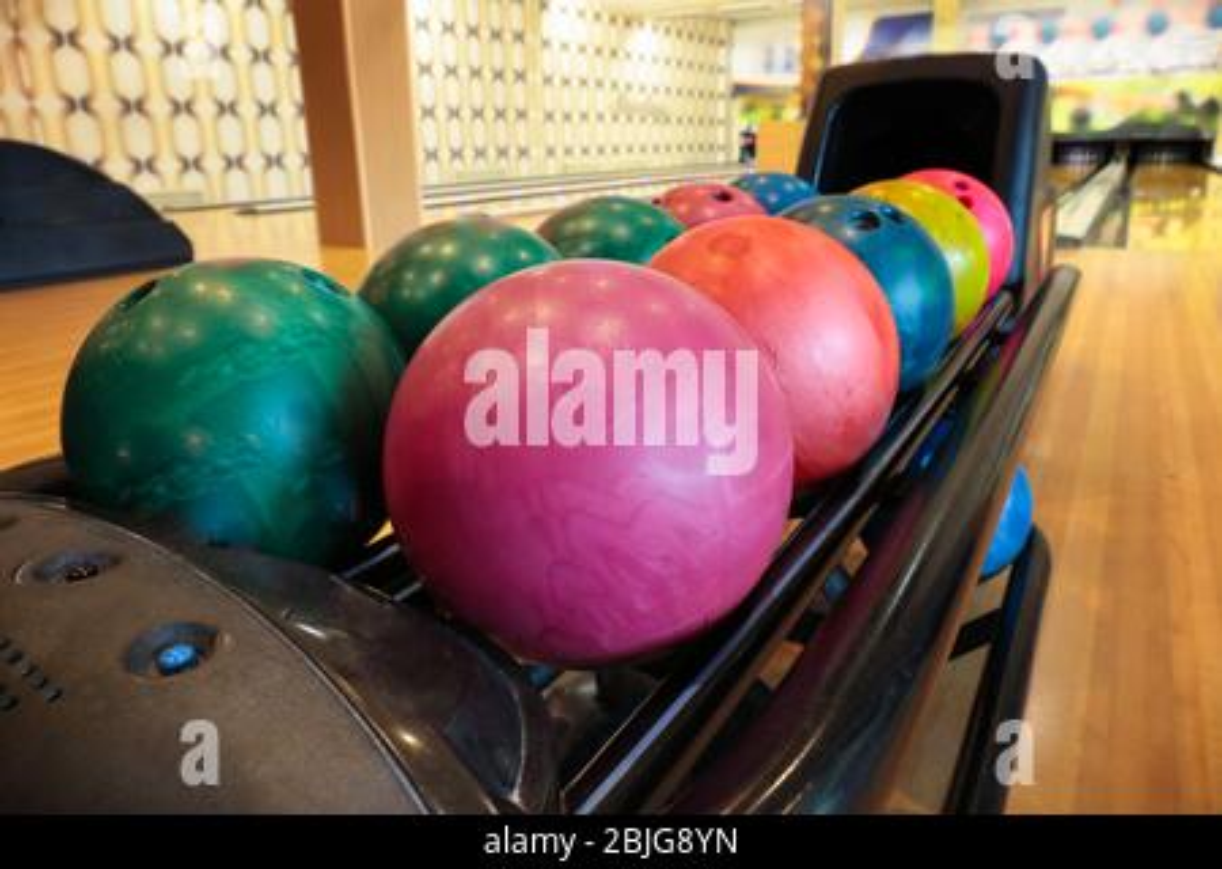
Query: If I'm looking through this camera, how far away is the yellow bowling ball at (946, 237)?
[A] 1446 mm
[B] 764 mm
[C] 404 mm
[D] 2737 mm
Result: [A]
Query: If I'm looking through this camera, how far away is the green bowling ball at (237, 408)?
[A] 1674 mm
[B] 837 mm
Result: [B]
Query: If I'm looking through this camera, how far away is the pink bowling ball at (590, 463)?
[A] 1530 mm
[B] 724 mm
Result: [B]
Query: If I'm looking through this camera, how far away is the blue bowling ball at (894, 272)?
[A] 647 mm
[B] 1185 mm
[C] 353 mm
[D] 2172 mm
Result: [B]
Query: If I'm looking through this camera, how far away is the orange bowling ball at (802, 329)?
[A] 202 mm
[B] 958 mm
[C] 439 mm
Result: [B]
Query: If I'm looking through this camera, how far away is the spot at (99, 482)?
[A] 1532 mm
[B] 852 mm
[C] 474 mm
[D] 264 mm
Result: [B]
